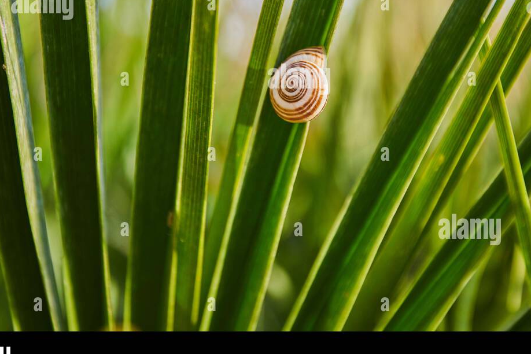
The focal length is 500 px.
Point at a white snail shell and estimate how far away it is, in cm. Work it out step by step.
Position in the image: (301, 85)
Edge pixels: (288, 121), (314, 47)
Apparent span = sqrt((314 - 288)^2 + (121 - 47)^2) = 78 px
Physical span ≈ 1.6 cm
Depth = focal length * physical span / apparent span = 500 * 1.6 / 78 = 10.3 cm
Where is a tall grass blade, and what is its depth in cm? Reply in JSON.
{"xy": [198, 110], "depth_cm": 9.1}
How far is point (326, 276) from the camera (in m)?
0.100
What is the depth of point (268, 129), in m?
0.100
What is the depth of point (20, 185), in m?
0.092
